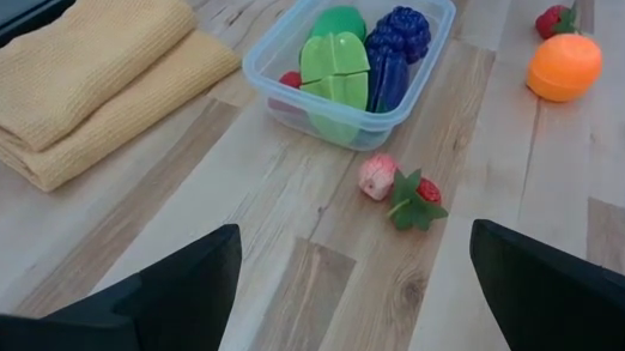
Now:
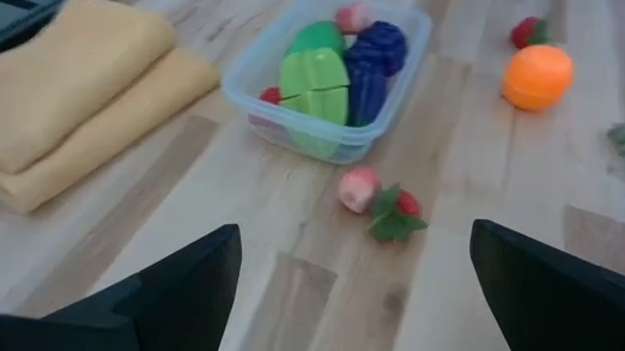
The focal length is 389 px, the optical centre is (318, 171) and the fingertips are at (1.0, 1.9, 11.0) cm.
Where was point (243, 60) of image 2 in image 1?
[264, 43]
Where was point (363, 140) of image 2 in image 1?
[384, 127]
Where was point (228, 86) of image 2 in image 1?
[248, 70]
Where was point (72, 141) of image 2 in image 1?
[93, 122]
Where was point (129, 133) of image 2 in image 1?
[150, 115]
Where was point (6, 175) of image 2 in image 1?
[29, 153]
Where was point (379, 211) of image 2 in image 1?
[399, 199]
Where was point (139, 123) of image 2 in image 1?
[160, 105]
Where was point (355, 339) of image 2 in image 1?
[372, 326]
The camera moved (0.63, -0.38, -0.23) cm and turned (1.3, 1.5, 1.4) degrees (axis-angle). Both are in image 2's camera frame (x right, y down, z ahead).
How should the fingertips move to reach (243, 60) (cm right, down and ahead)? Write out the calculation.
Match in image 1: (264, 43)
Lens distortion: small
Without the rotation = (264, 43) rotated by (-1.3, -1.5, -1.4) degrees = (251, 54)
Disparity in x = 251 − 243 = 8 px, too small to triangulate
Estimated depth ≈ 28.8 cm
Right of the camera = (x − centre x) × depth ÷ focal length = (243 − 318) × 28.8 ÷ 389 = -5.6 cm
Down from the camera = (y − centre y) × depth ÷ focal length = (60 − 171) × 28.8 ÷ 389 = -8.2 cm
Offset = (right, down, depth) − fingertips = (-5.6, -8.2, 28.8) − (1.0, 1.9, 11.0) = (-6.6, -10.1, 17.8) cm
Would the fingertips close on that exact spot? no
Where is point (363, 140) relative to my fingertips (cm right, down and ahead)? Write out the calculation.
Match in image 1: (384, 127)
Lens distortion: small
Without the rotation = (384, 127) rotated by (-1.3, -1.5, -1.4) degrees = (372, 135)
Disparity in x = 372 − 363 = 9 px, too small to triangulate
Estimated depth ≈ 24.6 cm
Right of the camera = (x − centre x) × depth ÷ focal length = (363 − 318) × 24.6 ÷ 389 = 2.8 cm
Down from the camera = (y − centre y) × depth ÷ focal length = (140 − 171) × 24.6 ÷ 389 = -2.0 cm
Offset = (right, down, depth) − fingertips = (2.8, -2.0, 24.6) − (1.0, 1.9, 11.0) = (1.8, -3.9, 13.6) cm
Would the fingertips close on that exact spot? no
